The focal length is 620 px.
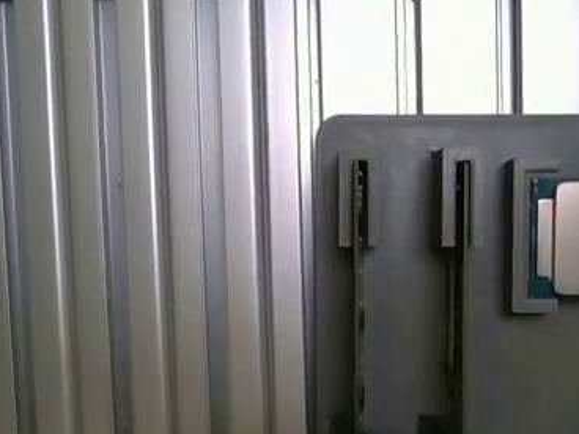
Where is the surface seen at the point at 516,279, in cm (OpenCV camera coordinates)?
(8.5, 2.3, 22.5)

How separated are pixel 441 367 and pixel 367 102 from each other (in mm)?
109

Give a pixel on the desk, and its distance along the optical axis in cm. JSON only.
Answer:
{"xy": [71, 264], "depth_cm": 26.1}

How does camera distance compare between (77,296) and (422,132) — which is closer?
(422,132)

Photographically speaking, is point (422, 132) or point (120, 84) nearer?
point (422, 132)

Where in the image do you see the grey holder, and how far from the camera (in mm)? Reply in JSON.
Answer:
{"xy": [575, 404], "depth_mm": 233}

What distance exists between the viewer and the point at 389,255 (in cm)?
24.0

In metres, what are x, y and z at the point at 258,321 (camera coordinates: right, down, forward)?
(-0.012, 0.043, 0.254)

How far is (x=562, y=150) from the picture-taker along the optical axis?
9.22 inches

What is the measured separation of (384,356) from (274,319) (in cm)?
4.7

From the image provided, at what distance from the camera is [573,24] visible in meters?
0.243

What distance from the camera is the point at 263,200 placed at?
255mm

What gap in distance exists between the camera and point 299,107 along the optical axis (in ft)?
0.834

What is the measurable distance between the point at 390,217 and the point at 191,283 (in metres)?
0.086

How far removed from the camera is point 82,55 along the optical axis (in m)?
0.262

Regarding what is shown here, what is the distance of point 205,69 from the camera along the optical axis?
260 millimetres

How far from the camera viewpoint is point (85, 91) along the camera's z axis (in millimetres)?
262

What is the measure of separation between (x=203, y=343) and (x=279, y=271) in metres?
0.043
